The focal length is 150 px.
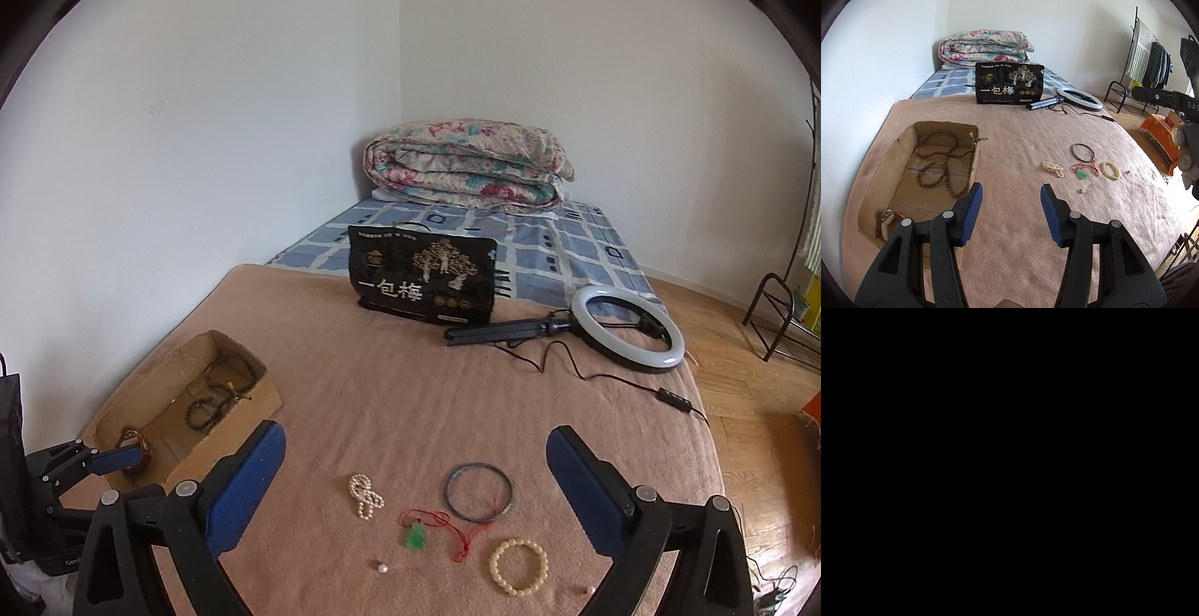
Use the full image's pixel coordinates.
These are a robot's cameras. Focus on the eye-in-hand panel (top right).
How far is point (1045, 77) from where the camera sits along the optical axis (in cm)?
96.8

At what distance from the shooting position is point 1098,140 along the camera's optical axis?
40.9 cm

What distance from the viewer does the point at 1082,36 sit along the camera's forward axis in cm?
125.5

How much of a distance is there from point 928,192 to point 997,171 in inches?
5.54

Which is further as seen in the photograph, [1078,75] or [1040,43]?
[1078,75]

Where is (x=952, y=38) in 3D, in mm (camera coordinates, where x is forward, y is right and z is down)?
(754, -407, -791)

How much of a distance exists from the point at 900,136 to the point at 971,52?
959 mm

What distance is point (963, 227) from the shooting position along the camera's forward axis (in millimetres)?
68

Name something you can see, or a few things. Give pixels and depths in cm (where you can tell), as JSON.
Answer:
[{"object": "dark bangle", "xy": [1083, 153]}, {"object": "cardboard box", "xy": [904, 147], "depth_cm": 25.1}, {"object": "clothes rack", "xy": [1151, 59]}, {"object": "long brown bead necklace", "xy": [939, 151]}, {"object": "small loose bead", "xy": [1080, 190], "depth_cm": 26.8}, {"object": "ring light", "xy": [1097, 104]}]

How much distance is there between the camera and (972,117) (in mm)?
424

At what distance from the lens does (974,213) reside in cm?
9.1

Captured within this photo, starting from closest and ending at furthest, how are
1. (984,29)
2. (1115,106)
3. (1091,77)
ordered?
(984,29), (1115,106), (1091,77)

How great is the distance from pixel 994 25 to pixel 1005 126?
4.591ft

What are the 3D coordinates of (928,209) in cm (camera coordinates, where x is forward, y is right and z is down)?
(20.3, -13.8, 10.0)

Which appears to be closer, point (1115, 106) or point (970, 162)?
point (970, 162)

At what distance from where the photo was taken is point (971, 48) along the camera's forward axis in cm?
86.9

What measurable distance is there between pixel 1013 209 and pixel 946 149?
0.192 meters

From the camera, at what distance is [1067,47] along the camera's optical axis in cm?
136.9
